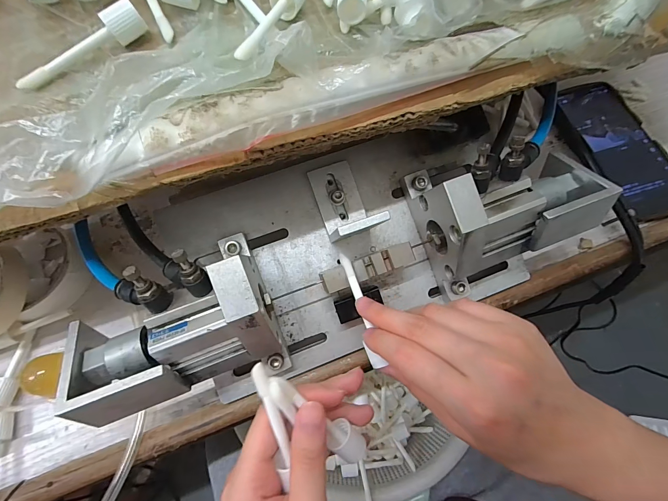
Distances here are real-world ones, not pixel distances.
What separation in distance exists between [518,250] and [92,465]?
360 mm

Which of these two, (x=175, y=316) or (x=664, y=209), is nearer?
(x=175, y=316)

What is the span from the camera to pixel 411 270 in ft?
0.888

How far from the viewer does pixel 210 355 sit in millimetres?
206

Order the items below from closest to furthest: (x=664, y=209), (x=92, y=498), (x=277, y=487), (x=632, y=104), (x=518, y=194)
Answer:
(x=277, y=487)
(x=518, y=194)
(x=664, y=209)
(x=632, y=104)
(x=92, y=498)

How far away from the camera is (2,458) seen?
0.812 ft

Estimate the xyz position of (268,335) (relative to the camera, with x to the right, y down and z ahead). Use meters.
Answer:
(-0.043, 0.055, 0.208)

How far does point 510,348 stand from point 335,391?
9.8cm

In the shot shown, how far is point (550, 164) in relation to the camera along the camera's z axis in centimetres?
26.4

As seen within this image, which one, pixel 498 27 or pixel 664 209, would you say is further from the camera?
pixel 664 209

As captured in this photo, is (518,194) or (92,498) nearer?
(518,194)

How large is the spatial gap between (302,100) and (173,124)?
69 mm

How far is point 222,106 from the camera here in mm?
172

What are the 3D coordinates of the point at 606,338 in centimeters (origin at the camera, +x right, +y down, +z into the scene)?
(86.6, 28.0, 101.6)

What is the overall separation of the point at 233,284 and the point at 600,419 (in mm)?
214

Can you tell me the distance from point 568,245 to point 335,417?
27.4 cm

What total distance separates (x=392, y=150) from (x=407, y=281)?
0.112 meters

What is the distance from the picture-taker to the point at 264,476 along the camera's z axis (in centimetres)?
16.7

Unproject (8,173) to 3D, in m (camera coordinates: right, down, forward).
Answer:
(-0.146, -0.034, 0.143)

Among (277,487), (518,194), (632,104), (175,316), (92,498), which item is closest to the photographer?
(277,487)

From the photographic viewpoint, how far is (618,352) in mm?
1003

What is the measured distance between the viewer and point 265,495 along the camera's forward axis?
0.163 meters

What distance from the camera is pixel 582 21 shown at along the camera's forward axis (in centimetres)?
19.7
